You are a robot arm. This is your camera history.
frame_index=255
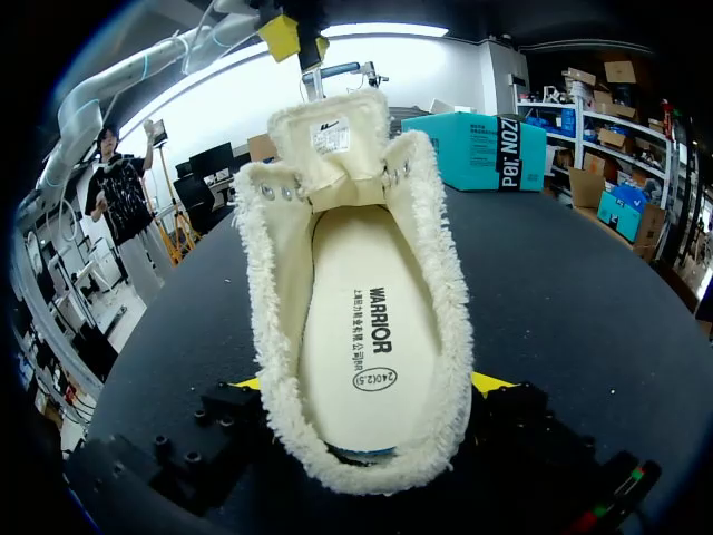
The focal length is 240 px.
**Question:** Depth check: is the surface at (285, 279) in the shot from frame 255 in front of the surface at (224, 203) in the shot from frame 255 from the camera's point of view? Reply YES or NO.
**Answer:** YES

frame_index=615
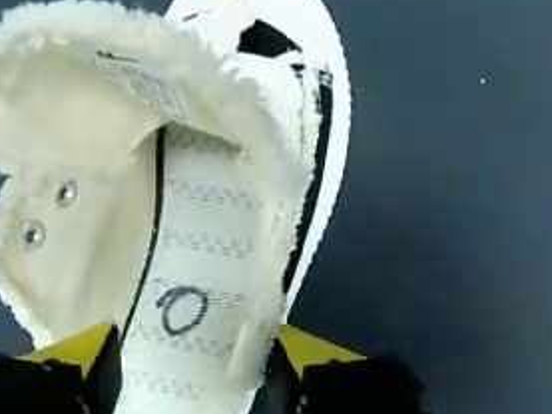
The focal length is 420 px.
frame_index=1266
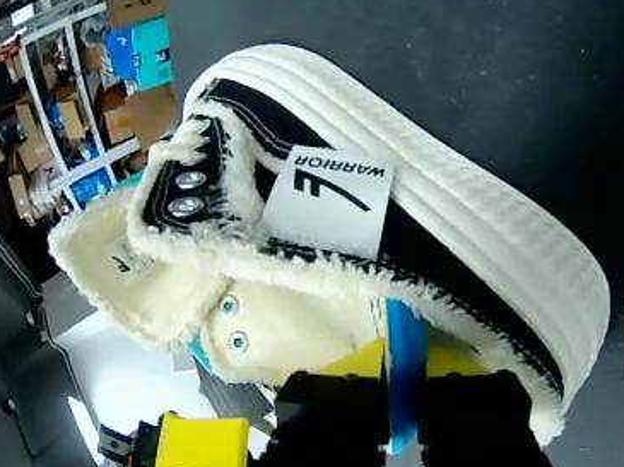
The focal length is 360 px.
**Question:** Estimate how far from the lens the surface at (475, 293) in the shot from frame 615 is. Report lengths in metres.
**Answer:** 0.199 meters

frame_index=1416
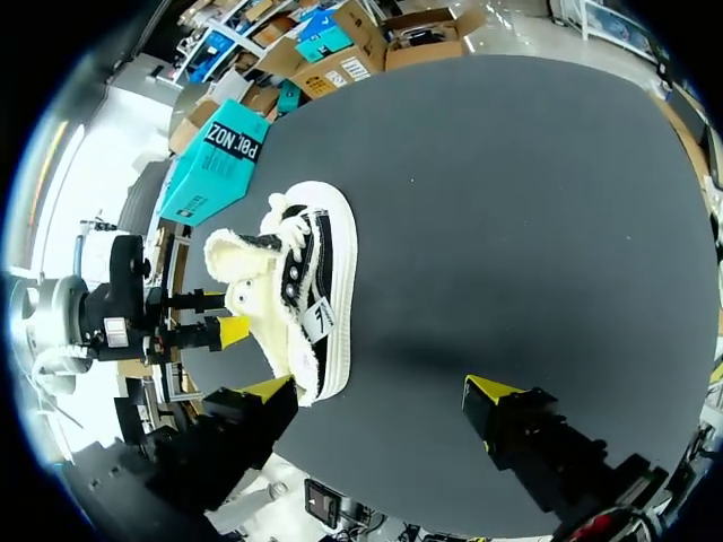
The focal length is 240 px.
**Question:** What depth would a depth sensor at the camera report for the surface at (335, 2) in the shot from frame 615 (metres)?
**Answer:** 0.219 meters

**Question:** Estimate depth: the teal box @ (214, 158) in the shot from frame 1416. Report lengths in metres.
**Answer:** 0.336 meters

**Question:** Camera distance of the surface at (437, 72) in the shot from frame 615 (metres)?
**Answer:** 0.213 meters

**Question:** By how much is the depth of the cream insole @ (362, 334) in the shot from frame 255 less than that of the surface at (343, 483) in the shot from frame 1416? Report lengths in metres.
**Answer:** 0.132 meters

